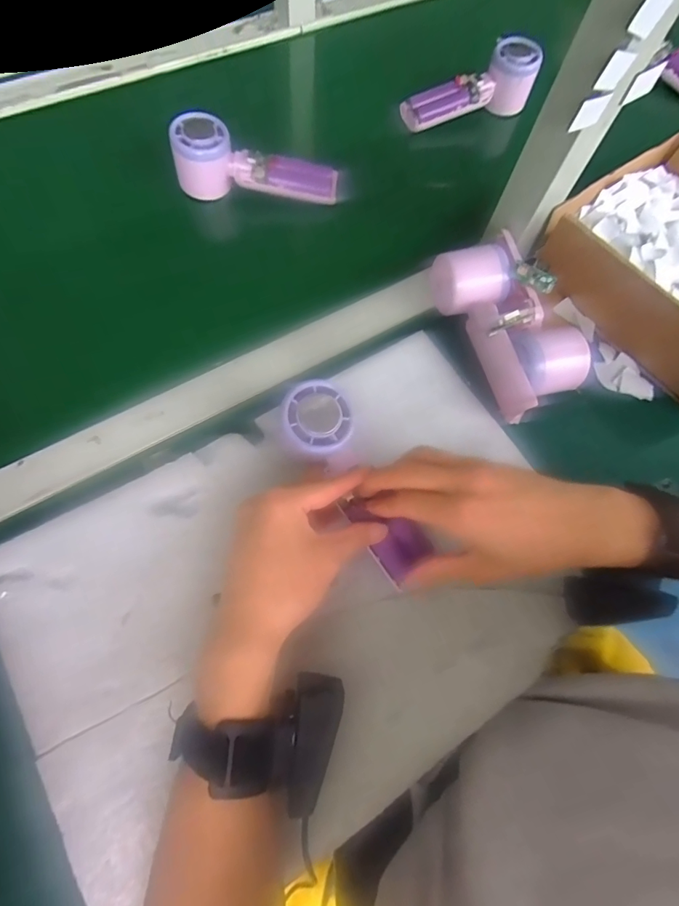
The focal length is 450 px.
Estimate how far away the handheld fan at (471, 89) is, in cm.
52.6
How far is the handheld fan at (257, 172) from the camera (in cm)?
45.3
